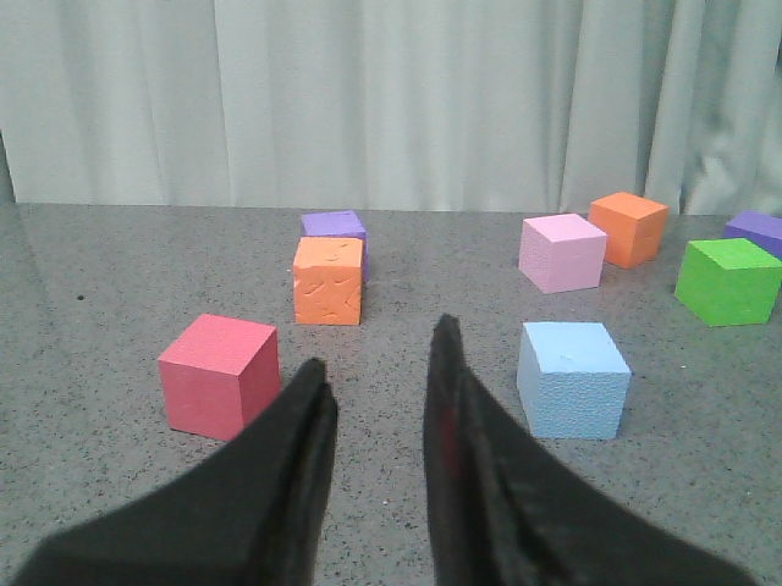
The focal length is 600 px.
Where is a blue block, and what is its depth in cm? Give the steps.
Pixel: (574, 372)
Endpoints: (572, 438), (574, 323)
Apparent size = sqrt((574 - 572)^2 + (438 - 323)^2) = 115 px
Real size: about 8.3 cm
Depth = focal length * real size / apparent size = 600 * 8.3 / 115 = 43.3 cm
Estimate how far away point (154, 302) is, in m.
0.590
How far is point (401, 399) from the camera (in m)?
0.464
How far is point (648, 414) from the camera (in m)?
0.453
